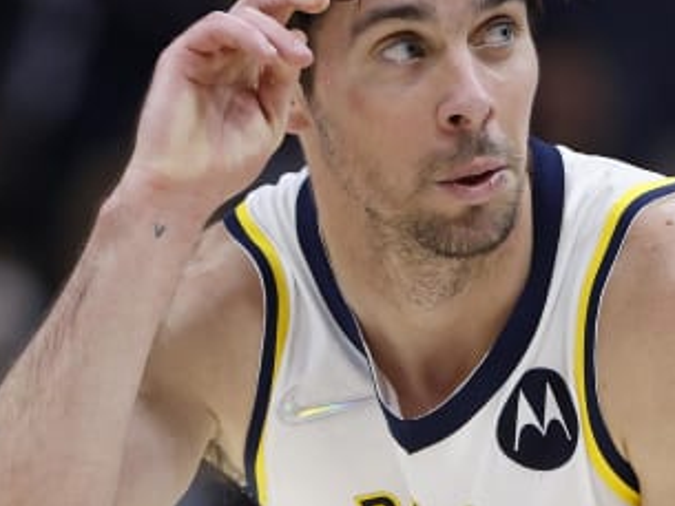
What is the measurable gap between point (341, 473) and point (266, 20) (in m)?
1.28

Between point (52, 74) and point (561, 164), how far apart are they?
1531 cm

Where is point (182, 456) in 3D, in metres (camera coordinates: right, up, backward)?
(-0.33, -0.44, -10.84)

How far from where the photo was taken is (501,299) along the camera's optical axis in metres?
10.5

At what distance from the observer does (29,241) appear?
24870mm

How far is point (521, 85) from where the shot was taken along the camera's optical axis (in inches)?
396

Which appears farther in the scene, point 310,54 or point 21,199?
point 21,199

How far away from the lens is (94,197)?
2400 cm

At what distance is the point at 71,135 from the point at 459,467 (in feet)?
49.1

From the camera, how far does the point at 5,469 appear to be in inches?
389

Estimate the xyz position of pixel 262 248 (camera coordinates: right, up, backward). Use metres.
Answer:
(-0.17, 0.01, -11.06)

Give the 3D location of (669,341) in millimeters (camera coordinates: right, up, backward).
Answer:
(643, -171, -9699)

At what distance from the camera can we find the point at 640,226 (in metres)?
10.2

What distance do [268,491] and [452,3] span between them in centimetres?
152

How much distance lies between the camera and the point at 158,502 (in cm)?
1072

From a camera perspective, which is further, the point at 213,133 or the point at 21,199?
the point at 21,199

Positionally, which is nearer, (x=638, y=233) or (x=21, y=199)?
(x=638, y=233)

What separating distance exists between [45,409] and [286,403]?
1.04m

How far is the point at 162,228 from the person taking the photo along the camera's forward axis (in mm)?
10011

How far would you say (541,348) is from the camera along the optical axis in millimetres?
10290

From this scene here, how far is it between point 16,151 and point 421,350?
14.9m
